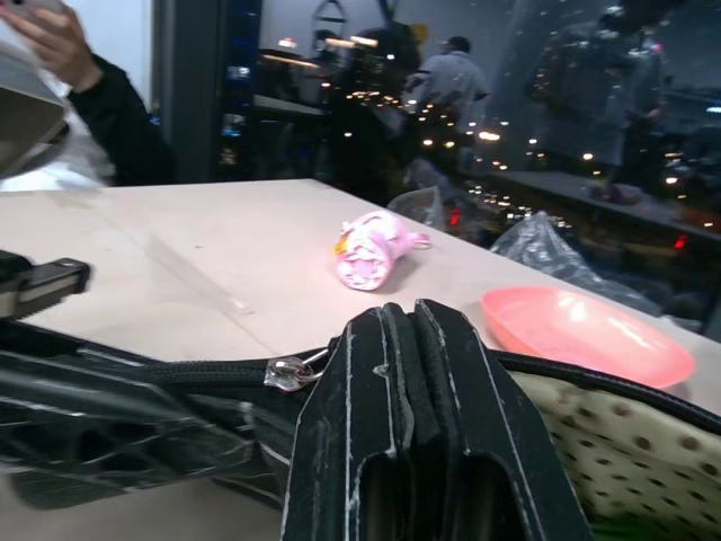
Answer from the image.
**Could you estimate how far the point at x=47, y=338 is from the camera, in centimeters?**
10.6

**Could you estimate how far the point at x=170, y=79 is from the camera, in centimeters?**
105.1

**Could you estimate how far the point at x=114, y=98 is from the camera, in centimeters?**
78.0

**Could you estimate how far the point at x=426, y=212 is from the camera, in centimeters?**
90.9

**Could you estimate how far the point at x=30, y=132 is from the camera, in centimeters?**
11.3

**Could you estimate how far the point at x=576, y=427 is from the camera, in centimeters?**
9.7

